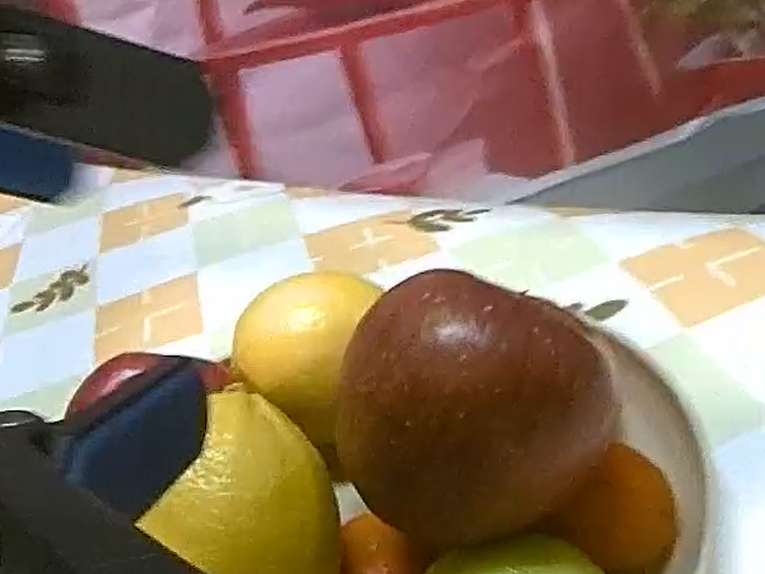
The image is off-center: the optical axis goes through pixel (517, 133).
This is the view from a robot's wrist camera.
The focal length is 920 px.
Question: where is the red apple relative to the camera? answer as x, y, z in centimeters, using x right, y down, z forward.
Answer: (-0.2, 5.3, 17.4)

Question: Give three numbers, x, y, z, in centimeters: the position of the lemon relative to the camera, with axes x right, y down, z forward.
Answer: (-5.0, 7.6, 18.0)

